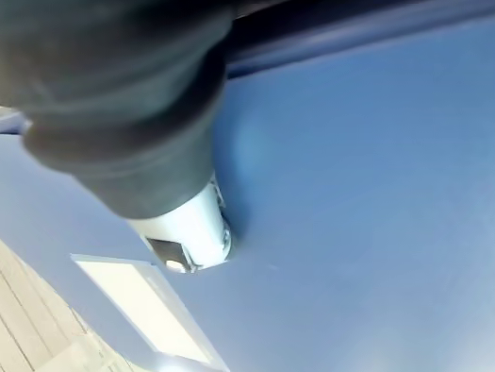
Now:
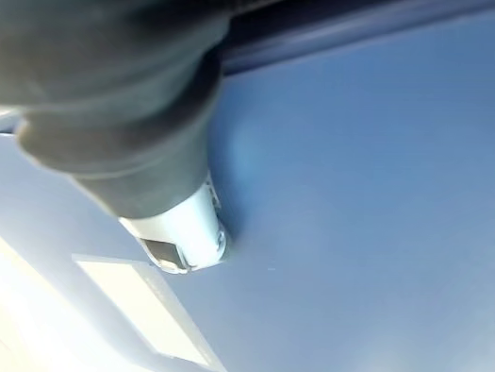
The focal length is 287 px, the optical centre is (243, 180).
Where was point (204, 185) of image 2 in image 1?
moved
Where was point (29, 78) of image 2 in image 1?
on the gripper
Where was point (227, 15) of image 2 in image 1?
on the gripper
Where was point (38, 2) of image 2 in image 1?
on the gripper
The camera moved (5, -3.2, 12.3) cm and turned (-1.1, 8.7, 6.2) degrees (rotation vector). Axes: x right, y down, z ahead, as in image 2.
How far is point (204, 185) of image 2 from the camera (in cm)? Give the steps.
Match in image 1: it moved, so can't triangulate
Depth ~ 7.9 cm
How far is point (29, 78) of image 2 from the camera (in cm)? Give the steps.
Match in image 1: it moves with the camera, so can't triangulate
Depth ~ 4.6 cm
